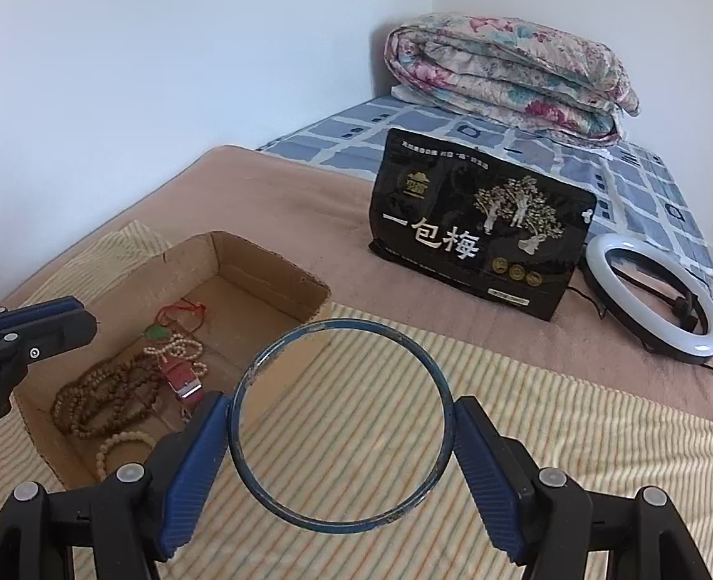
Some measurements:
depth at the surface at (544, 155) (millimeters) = 835
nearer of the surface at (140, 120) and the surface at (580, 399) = surface at (580, 399)
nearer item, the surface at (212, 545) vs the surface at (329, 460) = surface at (212, 545)
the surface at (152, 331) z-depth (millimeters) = 347
